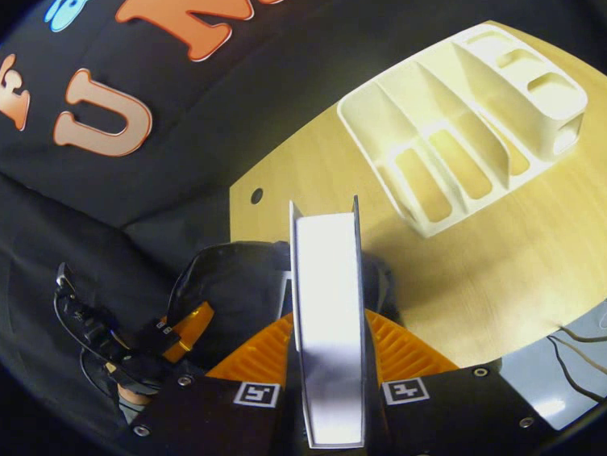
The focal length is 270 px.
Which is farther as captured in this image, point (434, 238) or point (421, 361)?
point (434, 238)

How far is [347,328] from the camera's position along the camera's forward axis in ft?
0.374

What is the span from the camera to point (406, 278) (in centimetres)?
40.7

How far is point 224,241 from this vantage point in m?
1.047

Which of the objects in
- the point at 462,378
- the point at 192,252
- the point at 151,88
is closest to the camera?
the point at 462,378

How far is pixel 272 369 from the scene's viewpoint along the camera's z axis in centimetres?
9.0

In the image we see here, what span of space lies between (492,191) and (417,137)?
0.652ft

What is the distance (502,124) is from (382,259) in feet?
1.214

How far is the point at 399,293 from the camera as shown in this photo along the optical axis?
40.7 cm

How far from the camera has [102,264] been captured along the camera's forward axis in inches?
34.26

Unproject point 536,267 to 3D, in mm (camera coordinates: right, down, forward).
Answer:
(335, 74, 259)

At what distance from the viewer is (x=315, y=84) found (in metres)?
0.595

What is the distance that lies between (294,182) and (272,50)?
15.74 inches

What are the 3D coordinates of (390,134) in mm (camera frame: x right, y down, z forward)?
(165, -202, 445)

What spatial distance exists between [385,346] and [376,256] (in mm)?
375

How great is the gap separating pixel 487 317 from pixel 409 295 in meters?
0.139

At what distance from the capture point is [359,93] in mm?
360

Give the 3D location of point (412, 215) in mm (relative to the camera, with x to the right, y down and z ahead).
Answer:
(191, -22, 427)

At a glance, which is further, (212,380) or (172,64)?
(172,64)

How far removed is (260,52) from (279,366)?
65.2 centimetres

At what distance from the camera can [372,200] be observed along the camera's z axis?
510mm

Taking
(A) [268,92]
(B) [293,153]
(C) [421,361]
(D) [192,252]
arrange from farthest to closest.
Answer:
1. (D) [192,252]
2. (B) [293,153]
3. (A) [268,92]
4. (C) [421,361]
